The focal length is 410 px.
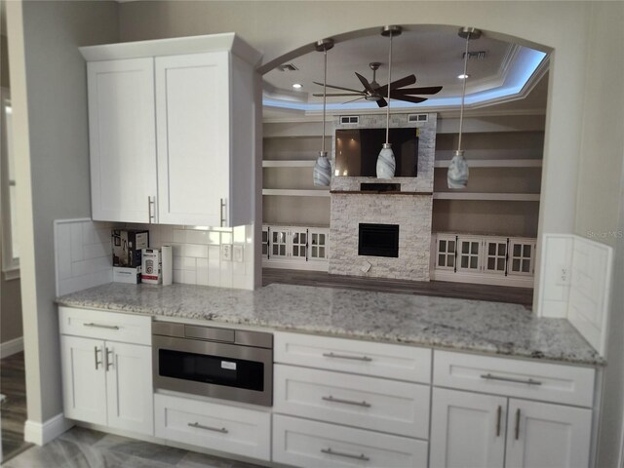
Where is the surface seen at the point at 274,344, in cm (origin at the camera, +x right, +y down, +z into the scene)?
(-19, 56, 205)

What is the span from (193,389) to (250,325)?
0.51m

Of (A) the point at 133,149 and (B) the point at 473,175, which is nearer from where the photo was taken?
(A) the point at 133,149

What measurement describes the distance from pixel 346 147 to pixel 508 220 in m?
2.94

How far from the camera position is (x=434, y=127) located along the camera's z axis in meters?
6.45

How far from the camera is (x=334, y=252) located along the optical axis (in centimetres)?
701

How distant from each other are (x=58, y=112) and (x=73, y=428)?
75.4 inches

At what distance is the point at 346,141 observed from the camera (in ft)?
22.2

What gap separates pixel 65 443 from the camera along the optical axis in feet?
7.89

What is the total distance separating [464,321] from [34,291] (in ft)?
7.65

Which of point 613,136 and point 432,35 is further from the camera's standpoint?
point 432,35

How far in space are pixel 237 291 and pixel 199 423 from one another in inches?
31.0

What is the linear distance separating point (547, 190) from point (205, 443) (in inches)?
89.2

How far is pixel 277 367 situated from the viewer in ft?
6.75

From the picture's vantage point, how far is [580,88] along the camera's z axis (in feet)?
6.76

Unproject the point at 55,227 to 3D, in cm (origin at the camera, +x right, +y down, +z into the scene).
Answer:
(-148, -4, 236)

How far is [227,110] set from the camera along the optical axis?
2.21 m

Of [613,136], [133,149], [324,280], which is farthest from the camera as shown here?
[324,280]

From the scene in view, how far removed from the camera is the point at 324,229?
7.23 meters

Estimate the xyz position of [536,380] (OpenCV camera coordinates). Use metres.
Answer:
(0.96, 0.62, 1.74)

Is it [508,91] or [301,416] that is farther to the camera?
[508,91]

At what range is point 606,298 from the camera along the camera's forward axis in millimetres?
1665

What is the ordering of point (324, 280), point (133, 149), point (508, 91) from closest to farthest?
point (133, 149)
point (508, 91)
point (324, 280)
